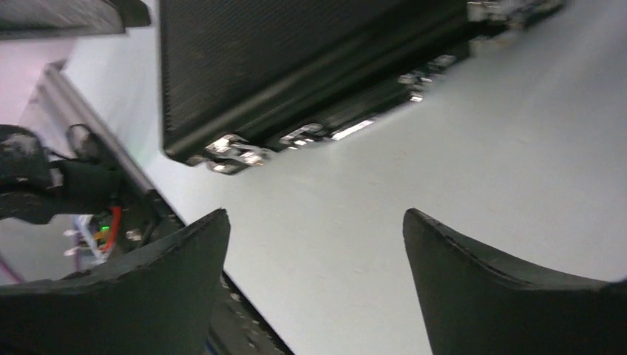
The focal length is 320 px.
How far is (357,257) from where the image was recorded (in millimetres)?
258

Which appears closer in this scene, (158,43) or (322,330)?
(322,330)

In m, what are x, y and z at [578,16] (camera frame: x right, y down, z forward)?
(0.173, -0.106, 0.208)

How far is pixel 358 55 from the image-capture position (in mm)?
207

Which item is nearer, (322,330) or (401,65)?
(401,65)

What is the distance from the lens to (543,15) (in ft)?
0.647

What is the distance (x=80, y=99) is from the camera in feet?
1.599

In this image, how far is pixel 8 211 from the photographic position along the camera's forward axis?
0.301 meters

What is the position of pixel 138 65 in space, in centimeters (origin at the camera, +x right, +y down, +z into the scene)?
(-24.2, -15.3, 42.9)

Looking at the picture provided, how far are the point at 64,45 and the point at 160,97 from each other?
1.410ft

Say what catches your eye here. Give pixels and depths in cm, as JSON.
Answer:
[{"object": "case", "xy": [296, 66], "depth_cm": 22.0}]

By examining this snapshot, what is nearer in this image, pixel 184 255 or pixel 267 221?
pixel 184 255

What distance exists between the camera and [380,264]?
24.9 cm

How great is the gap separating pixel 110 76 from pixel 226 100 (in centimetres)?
33.6

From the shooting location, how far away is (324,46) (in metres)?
0.213

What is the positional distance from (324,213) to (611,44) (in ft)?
0.741

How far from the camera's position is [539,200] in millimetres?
206

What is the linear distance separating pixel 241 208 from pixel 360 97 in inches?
6.42
